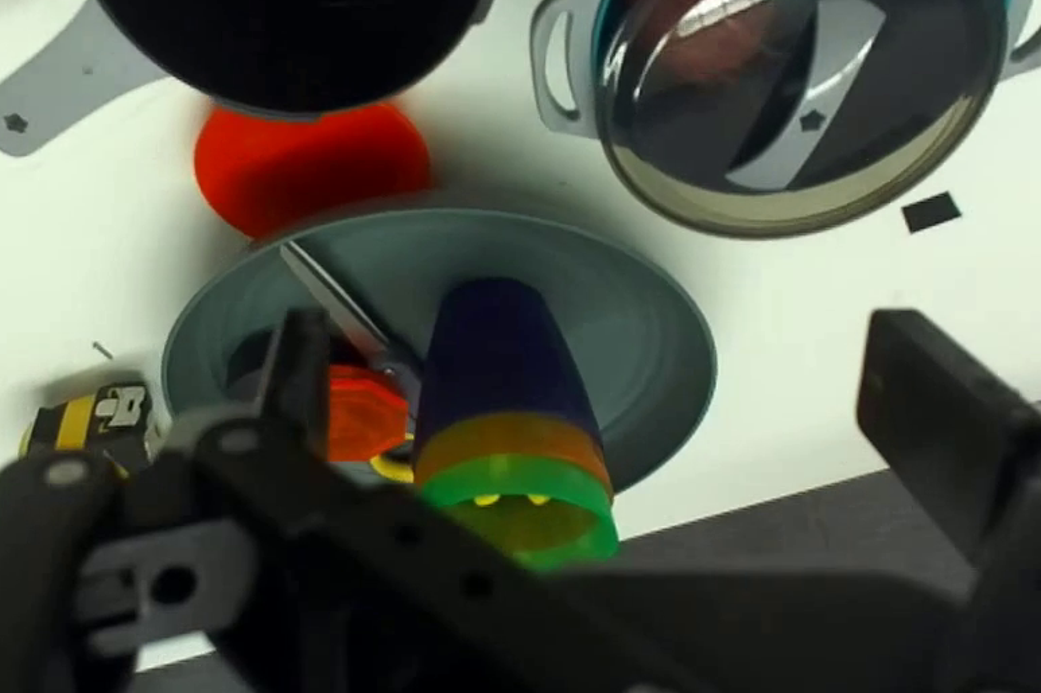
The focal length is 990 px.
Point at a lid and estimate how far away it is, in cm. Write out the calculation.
Position in the image: (804, 61)
Opposite edges: (601, 96), (1005, 42)
Span in pixels = √((1005 − 601)² + (96 − 42)²) = 408 px
True span ≈ 11.0 cm
Depth = focal length × true span / span in pixels = 990 × 11.0 / 408 = 26.7 cm
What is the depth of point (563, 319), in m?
0.451
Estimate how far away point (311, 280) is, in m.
0.426
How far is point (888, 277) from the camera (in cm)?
45.5
